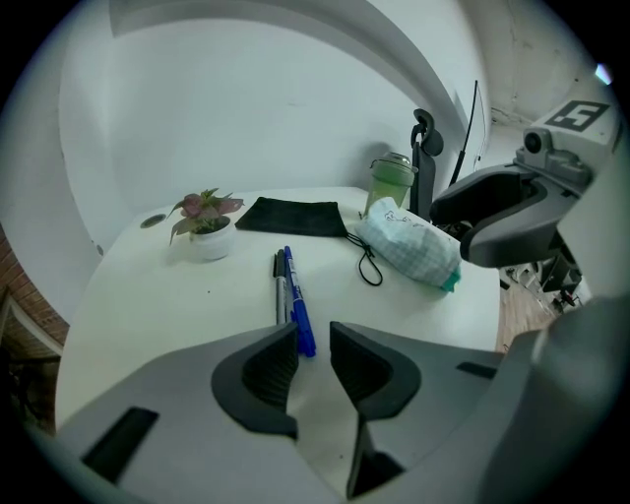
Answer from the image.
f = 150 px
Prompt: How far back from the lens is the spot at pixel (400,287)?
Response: The depth is 17 cm.

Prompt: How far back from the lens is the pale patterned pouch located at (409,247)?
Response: The depth is 18 cm.

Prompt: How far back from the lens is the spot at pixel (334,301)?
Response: The depth is 15 cm.

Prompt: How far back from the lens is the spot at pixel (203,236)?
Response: The depth is 14 cm.

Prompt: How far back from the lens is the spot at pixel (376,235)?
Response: The depth is 20 cm.

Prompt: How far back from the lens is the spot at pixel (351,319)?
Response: The depth is 13 cm.

